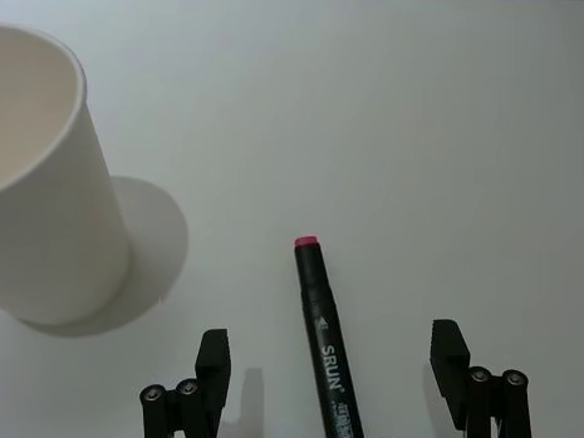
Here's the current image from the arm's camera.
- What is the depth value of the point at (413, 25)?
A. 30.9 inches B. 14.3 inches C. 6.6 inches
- B. 14.3 inches
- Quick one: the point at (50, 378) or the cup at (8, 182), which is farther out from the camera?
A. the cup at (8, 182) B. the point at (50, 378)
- B. the point at (50, 378)
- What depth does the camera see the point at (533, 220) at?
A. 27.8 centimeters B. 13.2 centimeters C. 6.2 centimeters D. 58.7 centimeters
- A. 27.8 centimeters
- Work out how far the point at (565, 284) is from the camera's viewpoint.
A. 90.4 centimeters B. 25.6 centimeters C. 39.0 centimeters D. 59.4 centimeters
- B. 25.6 centimeters
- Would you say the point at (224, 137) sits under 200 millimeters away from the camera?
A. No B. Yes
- A. No
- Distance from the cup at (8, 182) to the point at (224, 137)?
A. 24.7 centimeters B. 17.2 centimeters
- B. 17.2 centimeters
